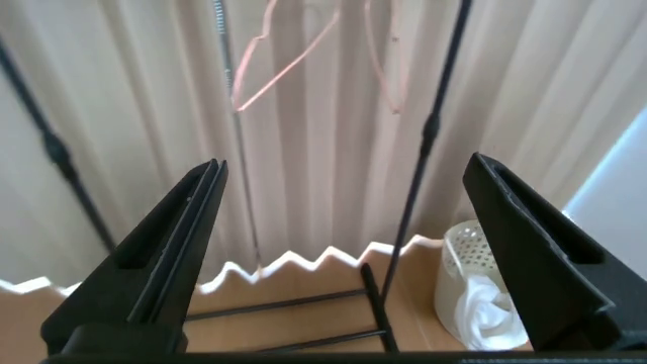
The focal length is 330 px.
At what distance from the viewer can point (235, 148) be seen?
0.929 meters

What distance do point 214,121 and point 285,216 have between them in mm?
489

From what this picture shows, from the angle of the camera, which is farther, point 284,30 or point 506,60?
point 506,60

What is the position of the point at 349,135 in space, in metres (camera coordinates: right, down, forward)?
(0.088, -0.148, 1.057)

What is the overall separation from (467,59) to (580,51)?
36.3cm

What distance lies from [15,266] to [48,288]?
0.493 feet

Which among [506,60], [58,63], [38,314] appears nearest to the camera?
[58,63]

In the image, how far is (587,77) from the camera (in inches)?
40.93

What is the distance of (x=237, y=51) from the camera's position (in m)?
0.773

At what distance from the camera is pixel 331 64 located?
874mm

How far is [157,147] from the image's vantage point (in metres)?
0.900

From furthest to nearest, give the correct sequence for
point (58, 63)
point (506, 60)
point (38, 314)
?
point (38, 314)
point (506, 60)
point (58, 63)

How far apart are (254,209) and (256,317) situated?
43.4 cm

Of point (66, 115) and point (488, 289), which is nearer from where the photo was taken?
point (66, 115)

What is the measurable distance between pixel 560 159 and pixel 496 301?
69.3 centimetres

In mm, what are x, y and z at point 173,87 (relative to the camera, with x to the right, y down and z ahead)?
(-368, -235, 817)

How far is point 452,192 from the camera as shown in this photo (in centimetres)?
131.6

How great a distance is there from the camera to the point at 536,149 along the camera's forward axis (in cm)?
123.0

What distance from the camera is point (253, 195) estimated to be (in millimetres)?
1077

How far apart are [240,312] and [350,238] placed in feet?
1.705

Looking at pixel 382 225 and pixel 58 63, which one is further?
pixel 382 225

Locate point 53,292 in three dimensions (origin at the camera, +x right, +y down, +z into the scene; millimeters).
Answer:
(-1056, 435, 1286)

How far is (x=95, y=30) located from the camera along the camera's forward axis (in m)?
0.701
